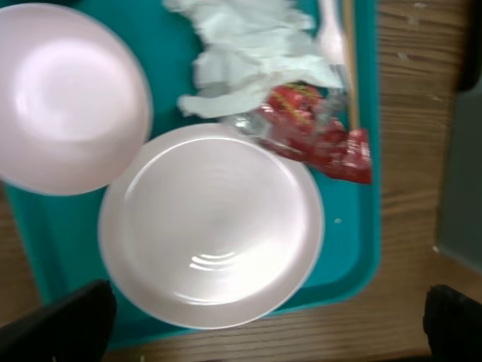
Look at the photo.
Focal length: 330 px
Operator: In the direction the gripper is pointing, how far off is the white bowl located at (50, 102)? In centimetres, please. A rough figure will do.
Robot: approximately 18 centimetres
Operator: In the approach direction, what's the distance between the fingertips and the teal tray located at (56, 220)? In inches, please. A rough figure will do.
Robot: approximately 6 inches
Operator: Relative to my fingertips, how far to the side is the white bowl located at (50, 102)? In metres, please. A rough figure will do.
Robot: left 0.17 metres
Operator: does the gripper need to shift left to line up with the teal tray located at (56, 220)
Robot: yep
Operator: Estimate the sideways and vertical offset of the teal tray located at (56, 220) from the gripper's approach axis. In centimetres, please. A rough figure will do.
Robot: left 18 centimetres and down 8 centimetres
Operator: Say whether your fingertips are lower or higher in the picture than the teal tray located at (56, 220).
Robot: lower
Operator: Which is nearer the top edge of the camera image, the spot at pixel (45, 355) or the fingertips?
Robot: the fingertips
